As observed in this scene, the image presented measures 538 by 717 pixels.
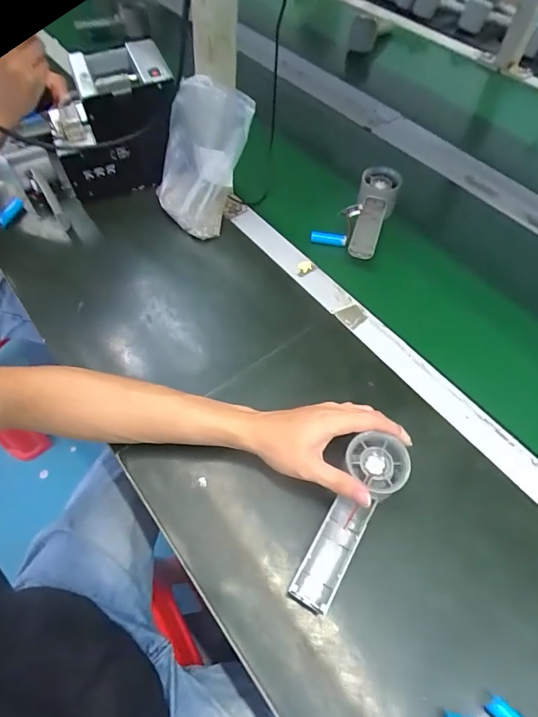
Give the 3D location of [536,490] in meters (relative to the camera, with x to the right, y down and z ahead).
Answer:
(0.267, 0.132, 0.426)

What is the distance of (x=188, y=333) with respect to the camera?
0.568 meters

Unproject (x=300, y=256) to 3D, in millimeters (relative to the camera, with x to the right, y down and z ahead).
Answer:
(43, -139, 581)

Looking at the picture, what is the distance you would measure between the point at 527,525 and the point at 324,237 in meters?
0.416

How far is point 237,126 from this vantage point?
1.655 feet

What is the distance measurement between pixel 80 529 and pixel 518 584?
494mm

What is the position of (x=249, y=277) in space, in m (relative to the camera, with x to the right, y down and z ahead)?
(-0.027, -0.109, 0.576)

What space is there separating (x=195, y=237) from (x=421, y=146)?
16.96 inches

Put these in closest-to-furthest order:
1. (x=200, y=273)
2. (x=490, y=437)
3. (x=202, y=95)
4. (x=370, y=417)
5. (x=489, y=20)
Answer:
(x=370, y=417) → (x=490, y=437) → (x=202, y=95) → (x=200, y=273) → (x=489, y=20)

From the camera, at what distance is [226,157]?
548 millimetres

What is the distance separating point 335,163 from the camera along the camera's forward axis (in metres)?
0.939

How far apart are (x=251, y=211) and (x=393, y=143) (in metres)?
0.308

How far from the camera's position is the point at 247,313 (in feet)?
1.840

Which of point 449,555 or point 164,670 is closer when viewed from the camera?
point 449,555

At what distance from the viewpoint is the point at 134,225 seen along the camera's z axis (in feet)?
2.061

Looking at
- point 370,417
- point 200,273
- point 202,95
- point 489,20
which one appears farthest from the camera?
point 489,20

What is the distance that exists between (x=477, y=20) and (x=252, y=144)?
796 millimetres

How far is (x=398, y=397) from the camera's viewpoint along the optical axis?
478mm

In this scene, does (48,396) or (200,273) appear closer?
(48,396)

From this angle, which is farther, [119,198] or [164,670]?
[119,198]

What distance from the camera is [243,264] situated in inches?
22.99

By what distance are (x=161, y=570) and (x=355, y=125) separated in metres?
0.871

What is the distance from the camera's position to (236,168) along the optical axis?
1.828 ft
